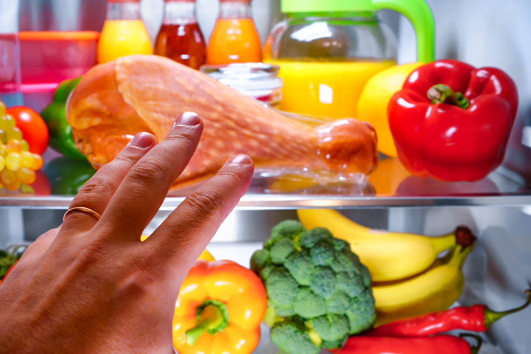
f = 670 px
As for the surface at <457, 79> and the surface at <18, 39>, the farther away is the surface at <18, 39>.
distance from the red chili pepper at <447, 321> to the banana bunch at <401, 264> is roughly 6.0 cm
The yellow banana at <380, 244> is at a depth of 58.3 cm.
Looking through the camera, the red chili pepper at <447, 321> is about 53.5 cm away.
Measured point to point, the surface at <325, 77> and the surface at <452, 158> are 12.8 cm apart.
